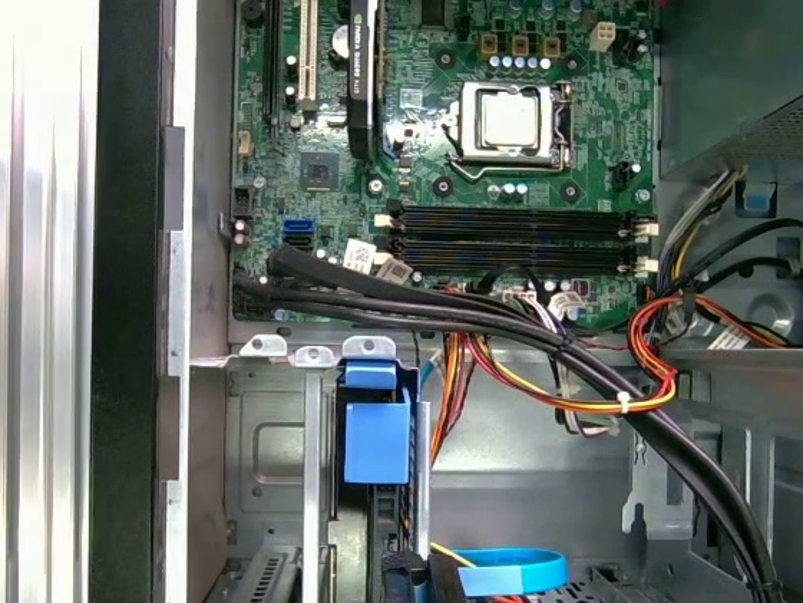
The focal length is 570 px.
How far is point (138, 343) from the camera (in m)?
0.166
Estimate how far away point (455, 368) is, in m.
0.271
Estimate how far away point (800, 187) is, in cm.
34.5
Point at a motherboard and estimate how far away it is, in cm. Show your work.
Pixel: (425, 142)
Edges: (234, 163), (653, 163)
Span in pixels = 653 − 234 = 419 px
True span ≈ 24.5 cm
Depth = focal length × true span ÷ span in pixels = 570 × 24.5 ÷ 419 = 33.3 cm
